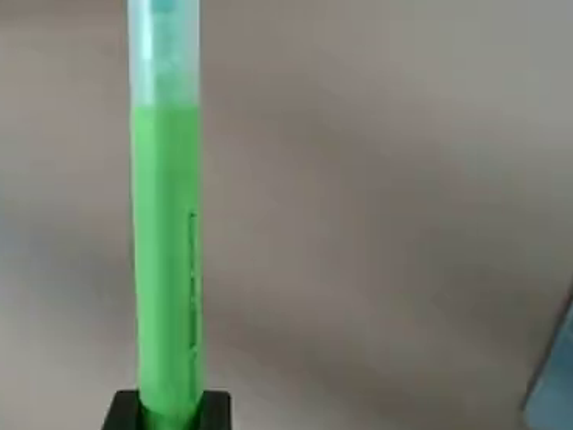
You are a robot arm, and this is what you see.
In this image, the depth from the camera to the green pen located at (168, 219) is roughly 5.0 inches.
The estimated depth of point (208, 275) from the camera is 20.4 inches.
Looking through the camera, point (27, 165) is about 20.8 inches away.
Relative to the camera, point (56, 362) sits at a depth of 20.7 inches.
